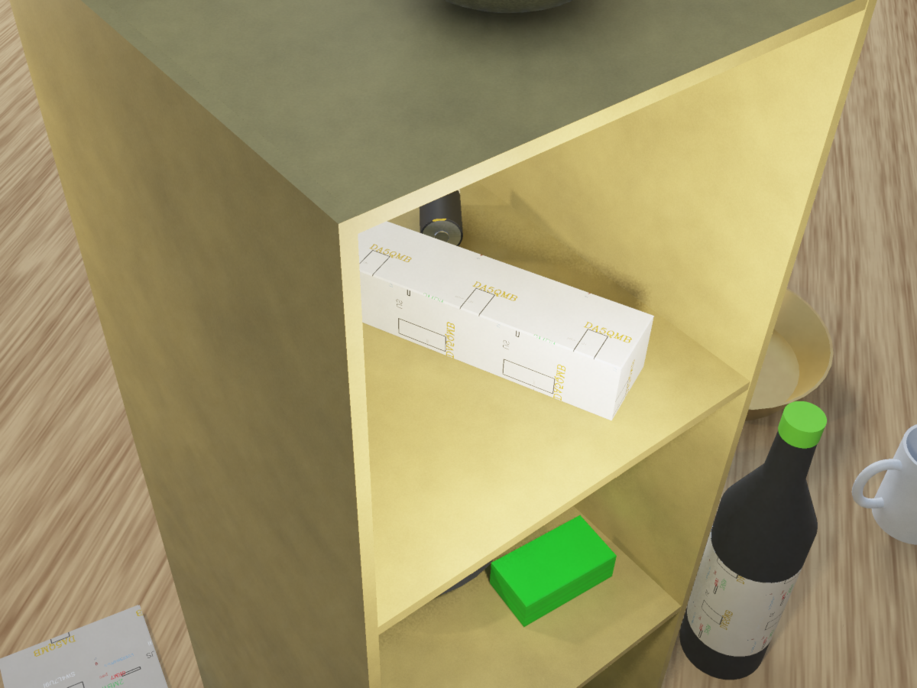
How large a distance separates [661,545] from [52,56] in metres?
0.477

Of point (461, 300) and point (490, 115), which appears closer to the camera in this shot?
point (490, 115)

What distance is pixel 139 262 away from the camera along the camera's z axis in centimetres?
48.6

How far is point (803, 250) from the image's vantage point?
4.511 ft

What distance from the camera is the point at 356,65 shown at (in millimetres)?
366

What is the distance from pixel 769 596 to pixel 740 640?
6.6 centimetres

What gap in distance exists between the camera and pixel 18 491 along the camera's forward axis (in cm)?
105.7

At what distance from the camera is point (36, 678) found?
894 millimetres

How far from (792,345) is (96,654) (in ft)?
2.692

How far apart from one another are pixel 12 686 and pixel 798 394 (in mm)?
830

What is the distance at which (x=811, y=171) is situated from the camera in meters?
0.476

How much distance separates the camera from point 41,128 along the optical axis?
154.1 centimetres

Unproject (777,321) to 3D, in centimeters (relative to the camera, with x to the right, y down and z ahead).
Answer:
(38.1, -2.7, 125.3)

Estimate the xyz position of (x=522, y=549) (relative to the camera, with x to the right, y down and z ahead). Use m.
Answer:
(0.044, 0.140, 0.718)

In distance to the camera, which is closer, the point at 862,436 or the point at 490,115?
the point at 490,115

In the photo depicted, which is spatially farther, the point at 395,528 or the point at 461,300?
the point at 461,300

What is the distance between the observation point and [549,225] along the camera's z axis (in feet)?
2.147
